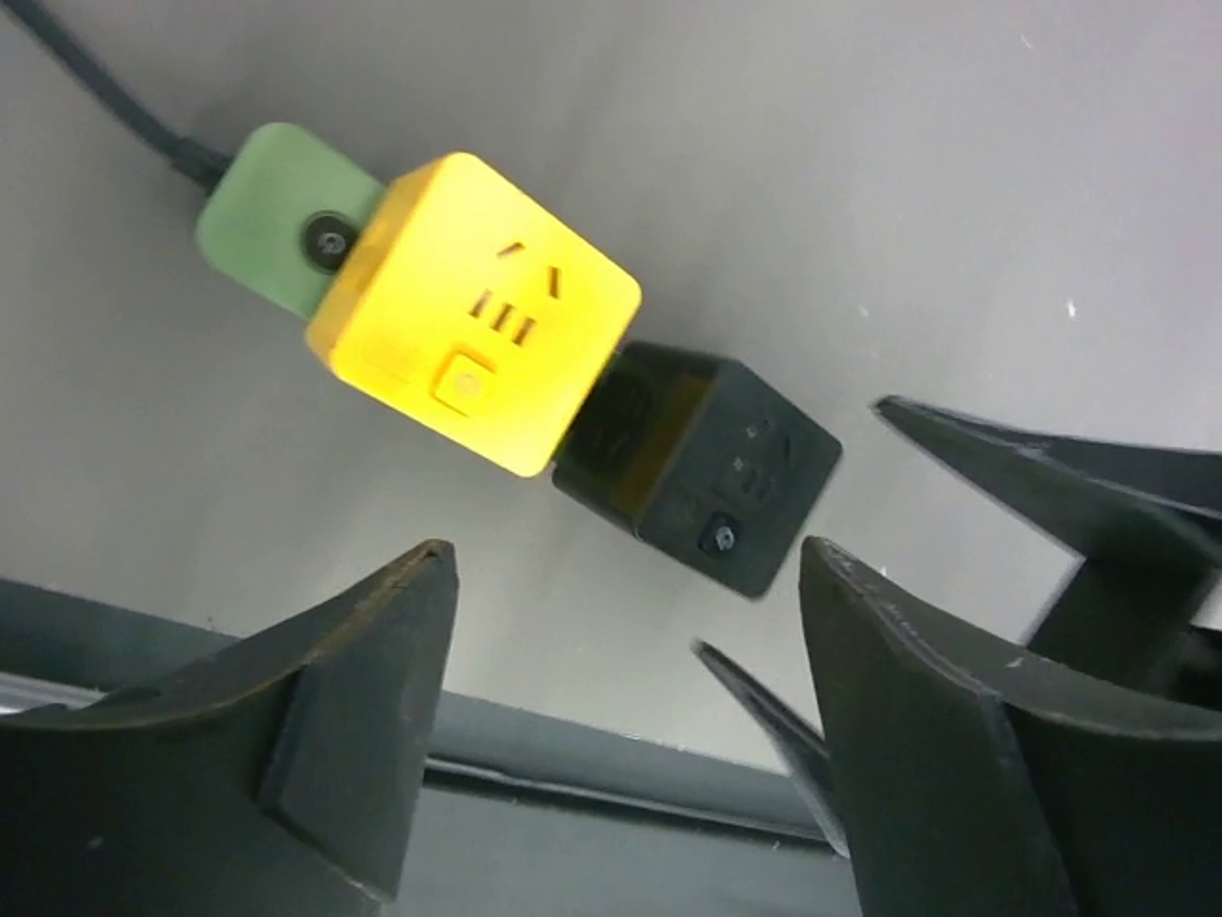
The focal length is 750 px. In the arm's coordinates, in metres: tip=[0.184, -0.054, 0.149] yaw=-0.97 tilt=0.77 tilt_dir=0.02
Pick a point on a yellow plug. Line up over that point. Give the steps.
Yellow plug: pixel (468, 314)
Going straight down, the gripper lands at: (447, 430)
Gap right in the image ≈ -0.016 m (as if seen from straight overhead; perspective puts the point's pixel right of the landing spot)
Gap up in the image ≈ 0.046 m
Image right, in the arm's axes = (cos(yaw), sin(yaw)) = (cos(-0.97), sin(-0.97)) = (0.565, -0.825)
Image up, in the arm's axes = (-sin(yaw), cos(yaw)) = (0.825, 0.565)
Move = gap right × image right + gap up × image up = -0.016 × (0.565, -0.825) + 0.046 × (0.825, 0.565) = (0.029, 0.039) m
Goal = tip + move = (0.184, -0.054) + (0.029, 0.039) = (0.213, -0.015) m
Length of the move = √(0.029² + 0.039²) = 0.049 m
Lined up to begin with (within 0.02 m)? 0.049 ≥ 0.02, so no
